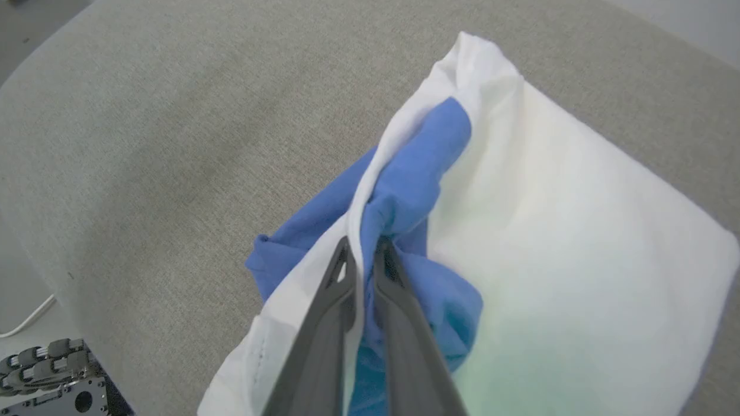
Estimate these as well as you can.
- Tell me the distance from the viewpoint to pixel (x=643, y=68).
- 206 mm
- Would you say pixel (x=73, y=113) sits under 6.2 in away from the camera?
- no
